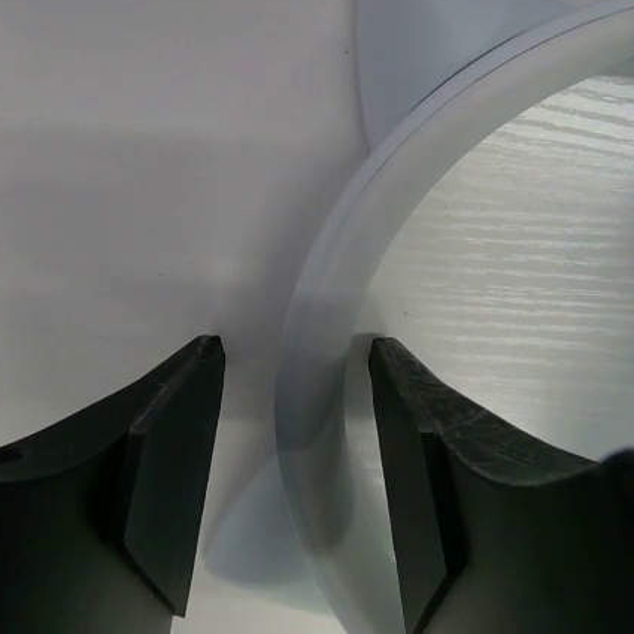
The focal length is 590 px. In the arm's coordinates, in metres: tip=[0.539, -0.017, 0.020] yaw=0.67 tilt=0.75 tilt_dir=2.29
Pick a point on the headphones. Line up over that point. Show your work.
Headphones: at (451, 67)
Spot straight below the gripper: (294, 347)
Gap right in the image: about 0.036 m
Gap up in the image: about 0.067 m
Image right, in the arm's axes = (cos(yaw), sin(yaw)) = (cos(0.67), sin(0.67)) = (0.784, 0.621)
Image up, in the arm's axes = (-sin(yaw), cos(yaw)) = (-0.621, 0.784)
Move = gap right * image right + gap up * image up = 0.036 * (0.784, 0.621) + 0.067 * (-0.621, 0.784) = (-0.013, 0.075) m
Goal = tip + move = (0.539, -0.017) + (-0.013, 0.075) = (0.526, 0.058) m
Length of the move = sqrt((-0.013)^2 + 0.075^2) = 0.076 m
Lined up already (within 0.02 m)? 0.076 >= 0.02, so no
